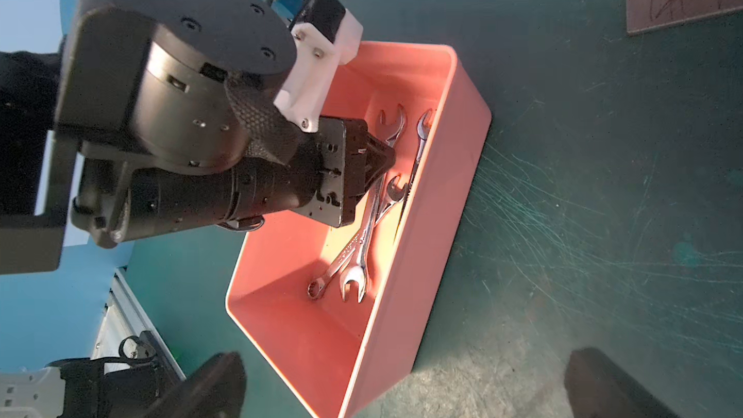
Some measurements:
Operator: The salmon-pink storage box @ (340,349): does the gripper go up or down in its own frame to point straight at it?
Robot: Shift down.
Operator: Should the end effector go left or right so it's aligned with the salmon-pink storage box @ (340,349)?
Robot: The answer is left.
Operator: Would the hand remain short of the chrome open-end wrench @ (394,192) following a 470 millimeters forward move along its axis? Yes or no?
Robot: no
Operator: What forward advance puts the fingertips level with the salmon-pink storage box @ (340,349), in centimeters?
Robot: Around 14.1 centimeters forward.
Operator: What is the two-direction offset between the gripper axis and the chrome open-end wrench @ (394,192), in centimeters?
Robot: The gripper should go 0.1 centimeters left and 5.8 centimeters down.
